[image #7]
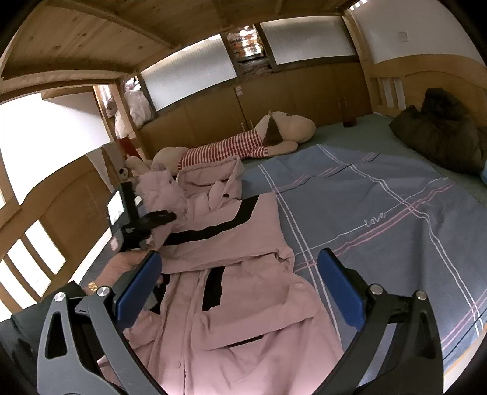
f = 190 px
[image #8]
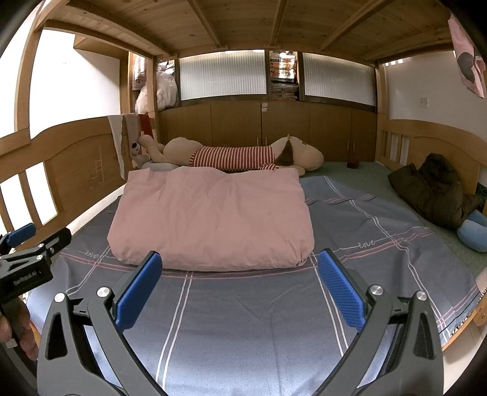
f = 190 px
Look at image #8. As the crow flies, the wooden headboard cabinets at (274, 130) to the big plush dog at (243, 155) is 39.5 centimetres.
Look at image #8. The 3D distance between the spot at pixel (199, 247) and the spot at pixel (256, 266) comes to 13.6 centimetres.
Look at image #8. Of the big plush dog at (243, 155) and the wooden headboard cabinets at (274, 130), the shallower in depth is the big plush dog.
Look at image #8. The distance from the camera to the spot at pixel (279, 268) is 42.9 centimetres.
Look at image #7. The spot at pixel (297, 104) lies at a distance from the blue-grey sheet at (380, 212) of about 107.8 centimetres.
